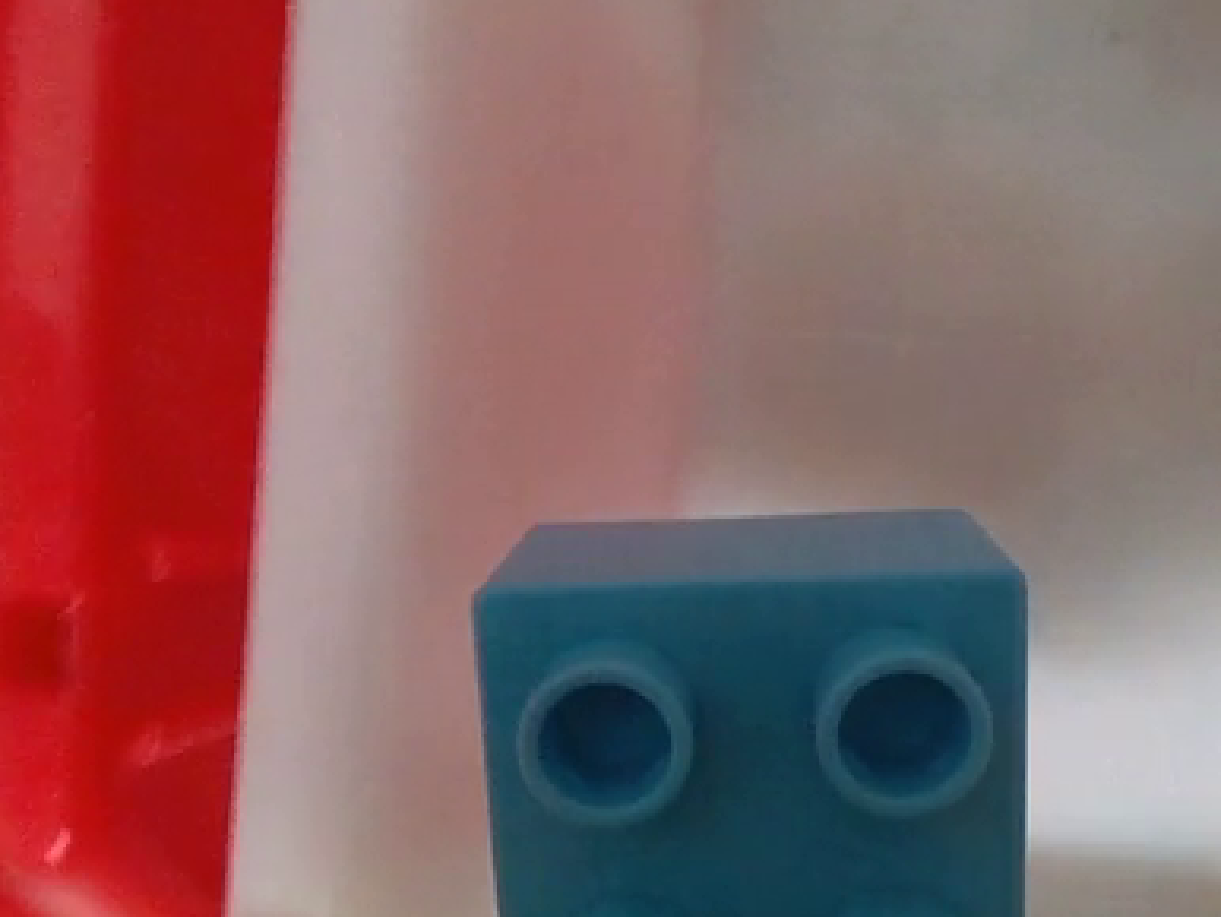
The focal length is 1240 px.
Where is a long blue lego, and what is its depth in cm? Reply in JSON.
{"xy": [751, 722], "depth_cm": 6.8}
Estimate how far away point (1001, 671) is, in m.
0.067
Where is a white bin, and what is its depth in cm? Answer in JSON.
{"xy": [1200, 175], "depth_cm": 14.8}
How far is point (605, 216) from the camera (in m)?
0.163
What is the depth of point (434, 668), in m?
0.170
